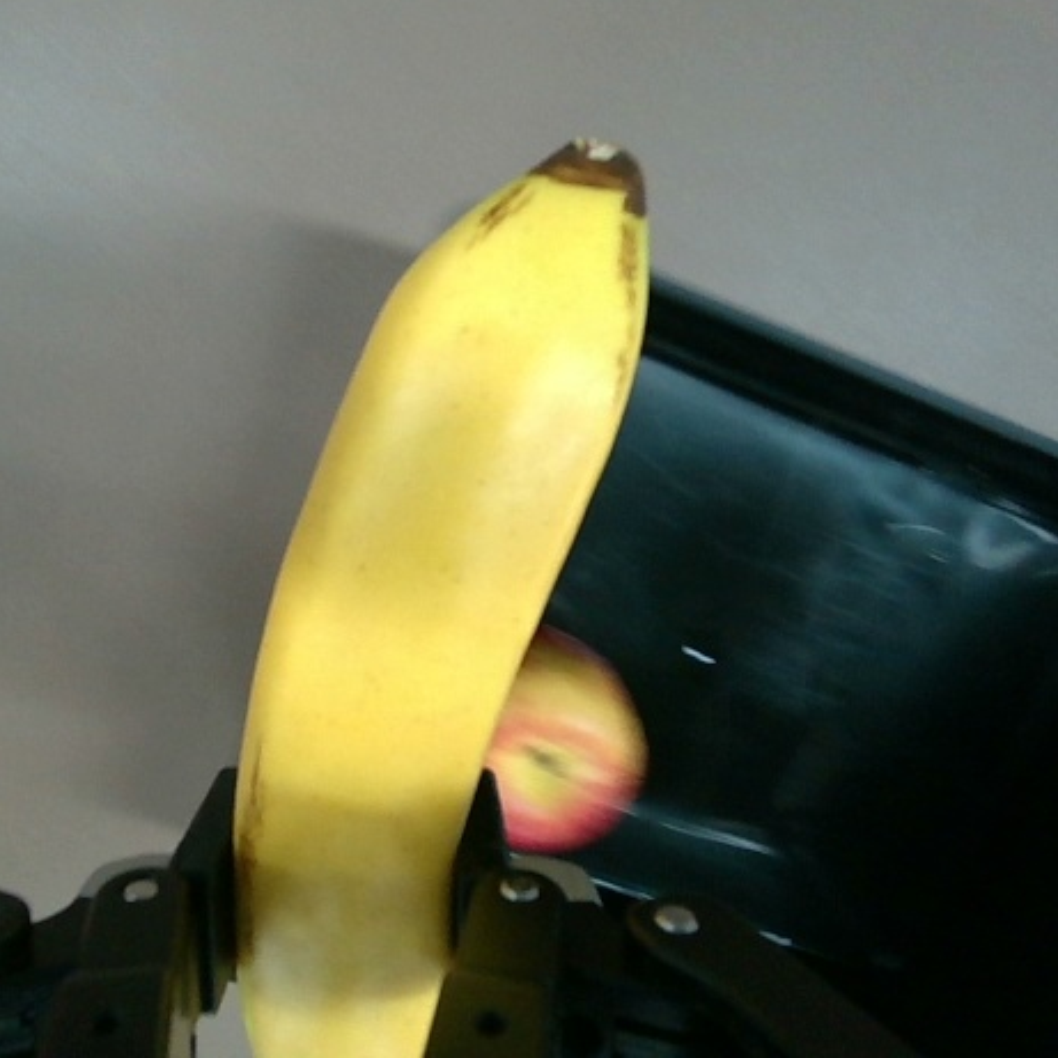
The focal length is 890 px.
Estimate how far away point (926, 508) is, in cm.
34.7
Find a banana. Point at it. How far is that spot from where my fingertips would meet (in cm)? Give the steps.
Where the fingertips would meet: at (353, 853), depth ≈ 16.4 cm
Banana: at (437, 579), depth ≈ 11.0 cm
Ahead = object depth - fingertip depth = 11.0 - 16.4 = -5.4 cm
Right of the fingertips ≈ 1.4 cm
Down from the fingertips ≈ -5.5 cm
Straight-line distance = √(ahead² + right² + down²) = √((-5.4)² + 1.4² + (-5.5)²) = 7.8 cm
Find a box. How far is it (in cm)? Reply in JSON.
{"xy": [884, 648], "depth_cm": 36.1}
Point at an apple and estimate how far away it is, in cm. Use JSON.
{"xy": [584, 760], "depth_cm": 29.2}
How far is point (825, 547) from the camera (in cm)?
34.9
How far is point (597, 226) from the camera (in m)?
0.105
